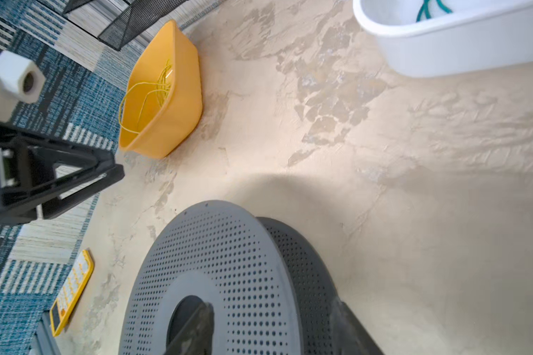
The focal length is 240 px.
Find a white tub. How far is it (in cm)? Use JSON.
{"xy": [517, 19], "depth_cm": 12.3}
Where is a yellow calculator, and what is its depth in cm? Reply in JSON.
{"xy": [82, 269], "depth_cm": 48.9}
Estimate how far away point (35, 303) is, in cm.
57.6
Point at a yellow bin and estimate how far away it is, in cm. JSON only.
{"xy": [164, 123], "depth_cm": 36.0}
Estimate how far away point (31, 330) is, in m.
0.573
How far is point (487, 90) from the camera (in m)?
0.167
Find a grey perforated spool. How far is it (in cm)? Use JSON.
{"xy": [213, 258], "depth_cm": 18.4}
